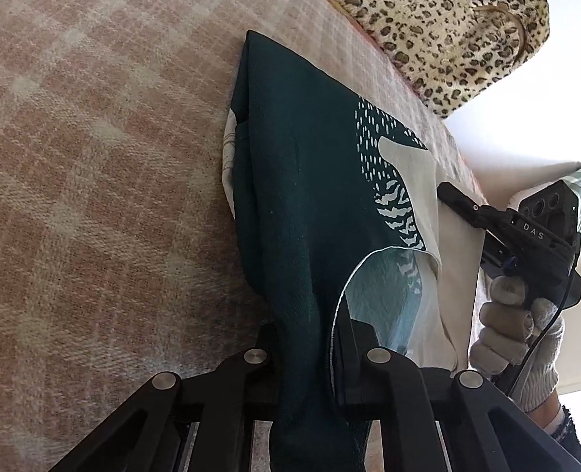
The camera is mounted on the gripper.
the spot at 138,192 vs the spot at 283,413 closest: The spot at 283,413
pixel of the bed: 80,141
